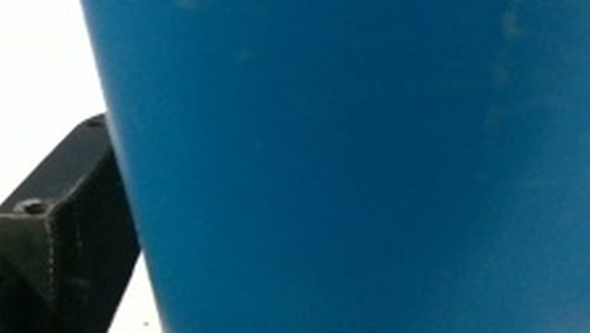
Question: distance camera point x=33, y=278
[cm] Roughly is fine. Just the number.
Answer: 7

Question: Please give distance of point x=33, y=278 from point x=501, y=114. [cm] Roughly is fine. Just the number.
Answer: 6

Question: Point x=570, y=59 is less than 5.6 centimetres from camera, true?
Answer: Yes

